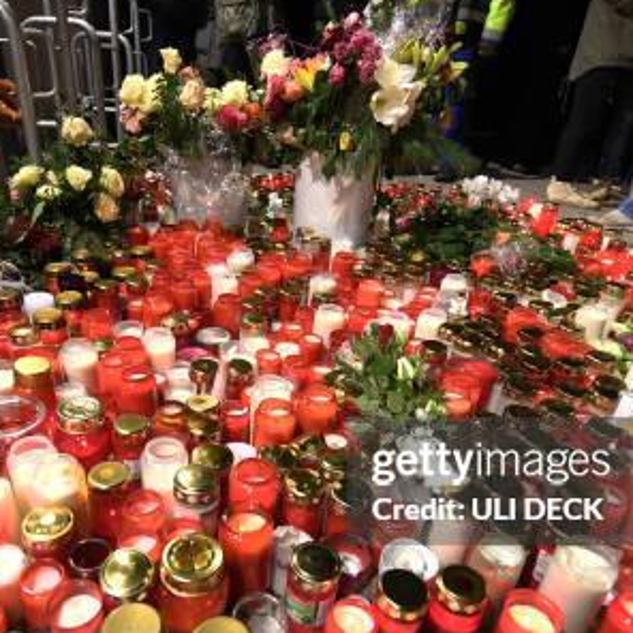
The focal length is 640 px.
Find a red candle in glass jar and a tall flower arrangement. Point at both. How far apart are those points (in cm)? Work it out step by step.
Red candle in glass jar: pixel (398, 616), depth: about 66.6 cm
Tall flower arrangement: pixel (358, 97), depth: about 140.2 cm
Difference across the image: about 82.8 cm
Depth difference = 140.2 - 66.6 = 73.6 cm
Straight-line distance = sqrt(difference across the image^2 + depth difference^2) = sqrt(82.8^2 + 73.6^2) = 110.8 cm
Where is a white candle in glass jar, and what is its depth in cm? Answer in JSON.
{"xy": [578, 587], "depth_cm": 69.4}
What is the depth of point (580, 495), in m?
0.741
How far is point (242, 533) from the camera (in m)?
0.718
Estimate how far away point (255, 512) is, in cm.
74.4
